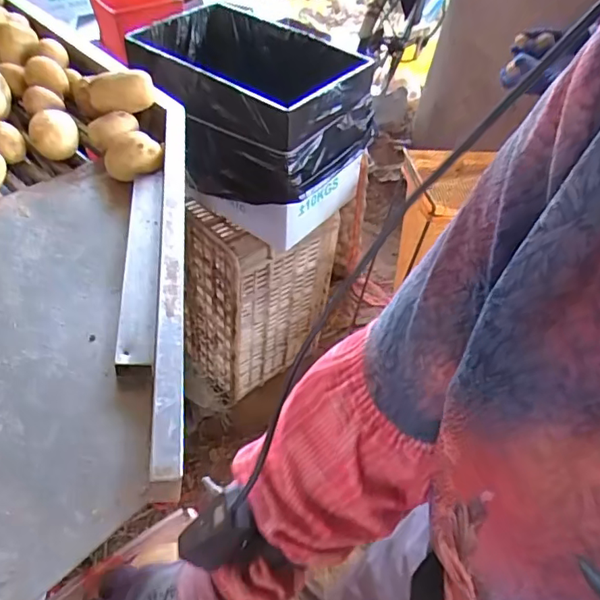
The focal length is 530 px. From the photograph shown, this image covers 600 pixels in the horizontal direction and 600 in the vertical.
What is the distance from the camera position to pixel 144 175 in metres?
0.659

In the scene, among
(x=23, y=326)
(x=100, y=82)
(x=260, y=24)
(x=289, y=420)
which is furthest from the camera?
(x=260, y=24)

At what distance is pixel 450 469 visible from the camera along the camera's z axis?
0.240 meters

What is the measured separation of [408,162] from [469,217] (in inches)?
33.10

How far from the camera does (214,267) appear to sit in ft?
3.287

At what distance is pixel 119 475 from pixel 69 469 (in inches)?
1.64

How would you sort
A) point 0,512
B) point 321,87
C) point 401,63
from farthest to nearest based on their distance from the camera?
point 401,63, point 321,87, point 0,512

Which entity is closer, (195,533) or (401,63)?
(195,533)

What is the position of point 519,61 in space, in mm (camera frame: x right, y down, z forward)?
(426, -464, 1023)

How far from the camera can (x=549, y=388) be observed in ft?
0.601

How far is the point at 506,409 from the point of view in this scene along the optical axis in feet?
0.651

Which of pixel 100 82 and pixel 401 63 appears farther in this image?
pixel 401 63

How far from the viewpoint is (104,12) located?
1245mm

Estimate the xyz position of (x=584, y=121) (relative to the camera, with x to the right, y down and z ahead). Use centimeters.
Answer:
(9.6, -6.0, 17.8)

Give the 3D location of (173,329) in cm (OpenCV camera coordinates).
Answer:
(-12.0, 2.7, 49.5)

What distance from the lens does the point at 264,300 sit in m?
1.069

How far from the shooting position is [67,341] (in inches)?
20.64

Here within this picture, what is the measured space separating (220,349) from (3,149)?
25.01 inches

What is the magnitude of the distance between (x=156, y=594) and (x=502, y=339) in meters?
0.362

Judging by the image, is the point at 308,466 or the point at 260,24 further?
the point at 260,24

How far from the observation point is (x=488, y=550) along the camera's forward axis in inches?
8.47

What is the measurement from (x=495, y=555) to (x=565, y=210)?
0.444ft

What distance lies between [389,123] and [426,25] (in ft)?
1.092
